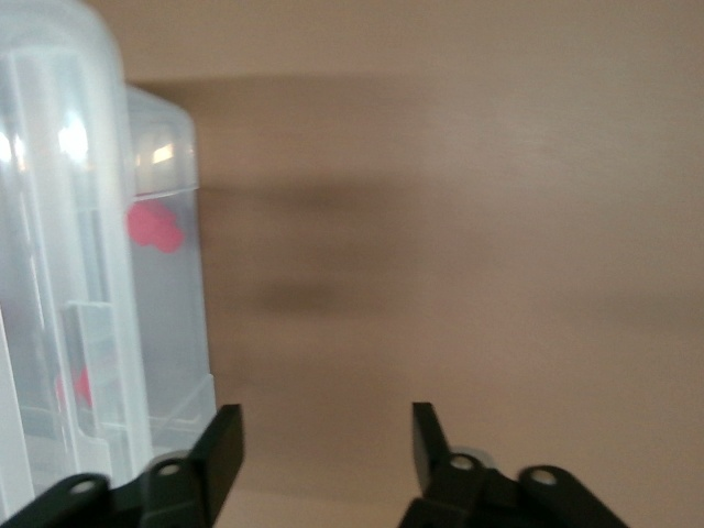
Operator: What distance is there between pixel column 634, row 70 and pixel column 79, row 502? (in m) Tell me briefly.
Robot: The distance of pixel column 634, row 70 from pixel column 79, row 502 is about 0.40 metres.
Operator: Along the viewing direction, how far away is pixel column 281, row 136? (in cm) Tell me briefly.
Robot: The estimated depth of pixel column 281, row 136 from the camera is 37 centimetres.
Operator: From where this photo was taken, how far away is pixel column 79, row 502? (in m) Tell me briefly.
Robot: Seen from the camera, pixel column 79, row 502 lies at a depth of 0.10 metres.
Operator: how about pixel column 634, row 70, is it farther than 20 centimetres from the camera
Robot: Yes.
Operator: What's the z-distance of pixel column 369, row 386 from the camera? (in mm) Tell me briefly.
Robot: Pixel column 369, row 386 has a depth from the camera of 404 millimetres.
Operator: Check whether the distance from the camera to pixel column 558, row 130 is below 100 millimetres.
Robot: No.
